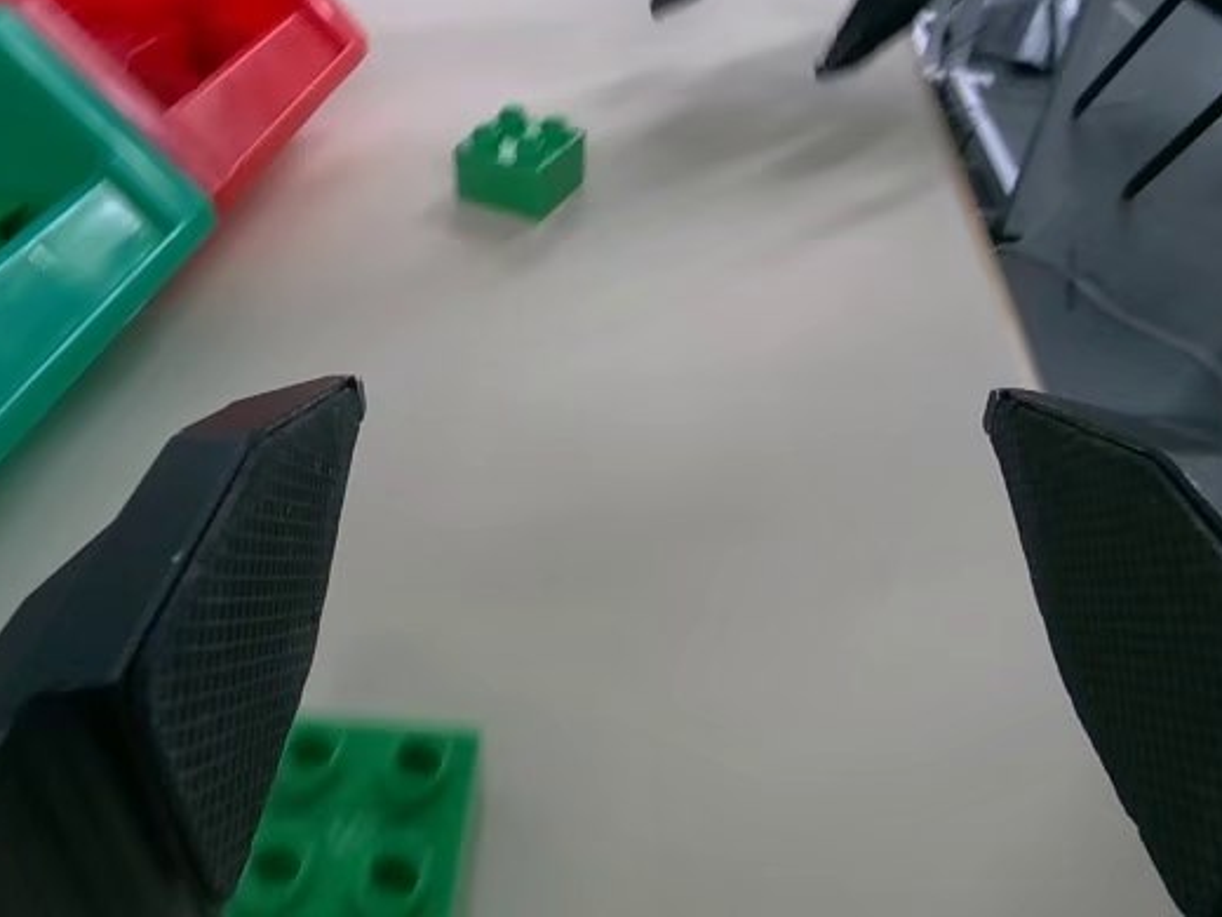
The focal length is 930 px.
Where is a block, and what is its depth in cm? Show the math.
Position in the image: (520, 165)
Edge pixels: (460, 144), (580, 177)
Size in the image = sqrt((580 - 460)^2 + (177 - 144)^2) = 124 px
Physical size: about 4.1 cm
Distance from the camera = focal length * physical size / size in the image = 930 * 4.1 / 124 = 30.7 cm
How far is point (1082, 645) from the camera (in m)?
0.08
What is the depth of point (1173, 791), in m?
0.07
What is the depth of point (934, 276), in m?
0.28
